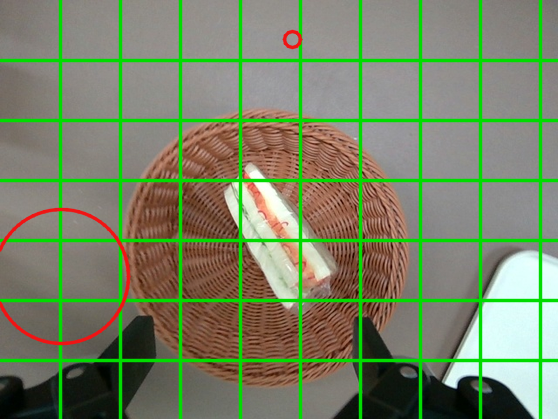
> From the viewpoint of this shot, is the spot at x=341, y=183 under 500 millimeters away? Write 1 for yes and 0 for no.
1
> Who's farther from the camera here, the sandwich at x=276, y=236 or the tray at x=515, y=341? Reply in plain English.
The farther one is the tray.
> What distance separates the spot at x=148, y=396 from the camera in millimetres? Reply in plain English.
It's roughly 431 millimeters from the lens.
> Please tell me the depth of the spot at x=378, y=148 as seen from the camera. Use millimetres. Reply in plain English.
Around 376 millimeters.
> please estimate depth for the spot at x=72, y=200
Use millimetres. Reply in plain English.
395 millimeters.
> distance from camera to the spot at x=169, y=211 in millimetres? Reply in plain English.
Looks like 375 millimeters.
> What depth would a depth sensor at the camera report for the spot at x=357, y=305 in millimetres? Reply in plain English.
375 millimeters or so.
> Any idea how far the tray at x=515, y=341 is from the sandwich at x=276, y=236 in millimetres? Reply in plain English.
Straight line: 333 millimeters.
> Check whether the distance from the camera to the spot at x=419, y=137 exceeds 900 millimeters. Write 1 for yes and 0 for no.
0
